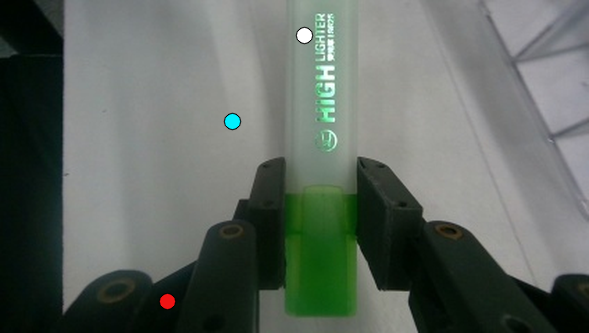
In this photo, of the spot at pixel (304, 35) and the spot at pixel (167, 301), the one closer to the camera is the spot at pixel (167, 301).
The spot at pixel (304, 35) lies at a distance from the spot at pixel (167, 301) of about 2.9 inches.
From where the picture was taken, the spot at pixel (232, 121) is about 5.8 inches away.
